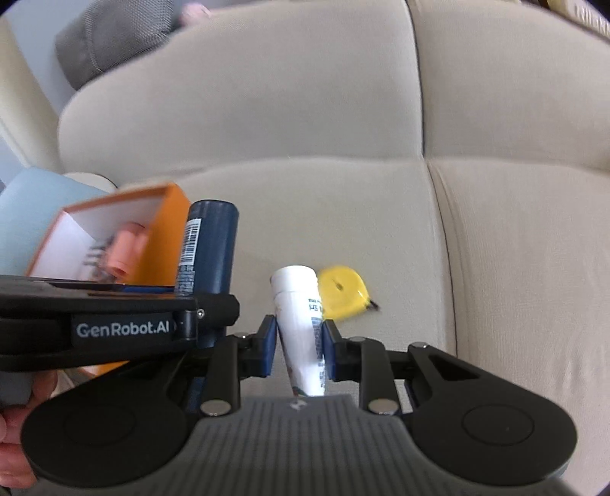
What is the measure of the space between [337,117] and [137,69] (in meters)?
0.44

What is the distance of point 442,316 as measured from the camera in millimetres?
231

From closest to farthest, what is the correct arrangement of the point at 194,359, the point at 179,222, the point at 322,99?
the point at 194,359 → the point at 179,222 → the point at 322,99

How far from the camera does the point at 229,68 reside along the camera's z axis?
1.320 ft

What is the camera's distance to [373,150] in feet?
1.42

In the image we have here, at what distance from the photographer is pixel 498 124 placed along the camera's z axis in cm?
33.6

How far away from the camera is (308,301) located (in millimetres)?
131

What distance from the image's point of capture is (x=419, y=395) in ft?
0.23

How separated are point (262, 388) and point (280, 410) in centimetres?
19.2

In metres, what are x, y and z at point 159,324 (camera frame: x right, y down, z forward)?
(-0.043, 0.021, 0.077)

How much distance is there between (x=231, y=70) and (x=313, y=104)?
15.5 centimetres

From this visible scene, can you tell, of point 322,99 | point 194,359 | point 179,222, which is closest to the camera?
point 194,359

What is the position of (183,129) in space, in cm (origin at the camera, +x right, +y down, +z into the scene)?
(-23.8, -24.9, 49.9)

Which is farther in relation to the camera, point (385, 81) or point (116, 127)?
point (116, 127)

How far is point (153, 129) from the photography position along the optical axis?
511 mm

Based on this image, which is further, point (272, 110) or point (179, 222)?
point (272, 110)

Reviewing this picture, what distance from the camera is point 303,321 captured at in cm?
12.7

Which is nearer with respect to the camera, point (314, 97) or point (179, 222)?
point (179, 222)

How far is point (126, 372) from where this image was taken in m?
0.07

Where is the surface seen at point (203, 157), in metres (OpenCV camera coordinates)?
(-0.201, -0.194, 0.532)

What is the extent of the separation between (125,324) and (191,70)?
1.703 feet

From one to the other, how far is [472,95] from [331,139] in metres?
0.24

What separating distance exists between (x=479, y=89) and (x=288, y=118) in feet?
1.02
